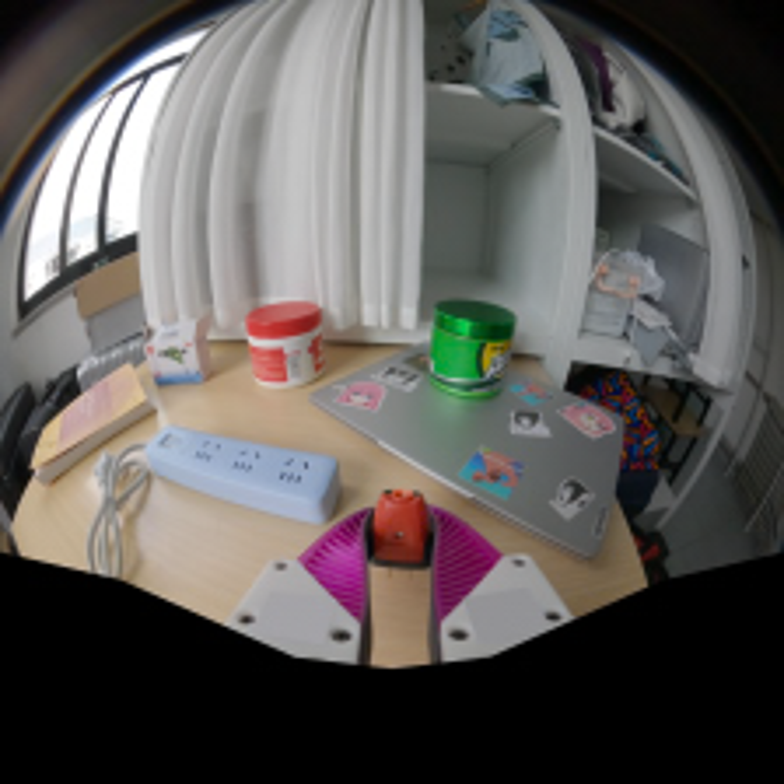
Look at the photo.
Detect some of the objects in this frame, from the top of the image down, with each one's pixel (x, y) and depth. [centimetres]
1. white jar red lid: [288, 320], 32.5 cm
2. green jar: [470, 341], 29.2 cm
3. cardboard box: [180, 355], 34.8 cm
4. colorful patterned bag: [638, 449], 52.3 cm
5. silver laptop: [544, 460], 23.9 cm
6. blue power strip: [271, 481], 19.8 cm

